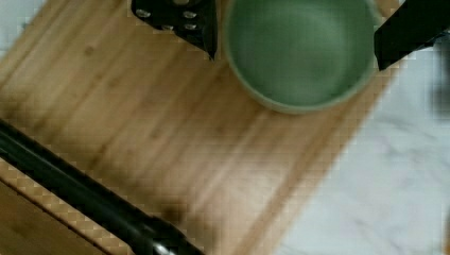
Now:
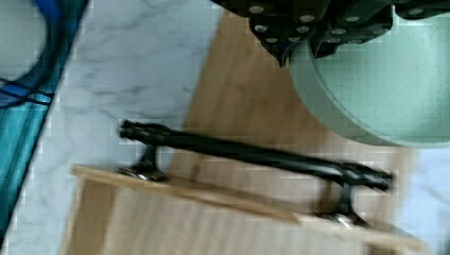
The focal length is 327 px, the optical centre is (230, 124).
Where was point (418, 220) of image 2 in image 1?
out of view
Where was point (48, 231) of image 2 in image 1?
out of view
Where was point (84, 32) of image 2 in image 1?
out of view
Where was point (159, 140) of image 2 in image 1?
out of view
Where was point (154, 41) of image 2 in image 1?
out of view
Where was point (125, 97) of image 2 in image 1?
out of view
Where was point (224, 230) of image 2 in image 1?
out of view
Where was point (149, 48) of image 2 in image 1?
out of view
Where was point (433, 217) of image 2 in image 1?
out of view
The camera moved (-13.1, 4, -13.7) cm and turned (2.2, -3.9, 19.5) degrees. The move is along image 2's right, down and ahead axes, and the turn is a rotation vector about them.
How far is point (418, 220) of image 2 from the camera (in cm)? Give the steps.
Match in image 1: out of view, so can't triangulate
Estimated depth ≈ 41.7 cm
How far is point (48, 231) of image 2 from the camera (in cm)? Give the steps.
Match in image 1: out of view, so can't triangulate
Estimated depth ≈ 48.2 cm
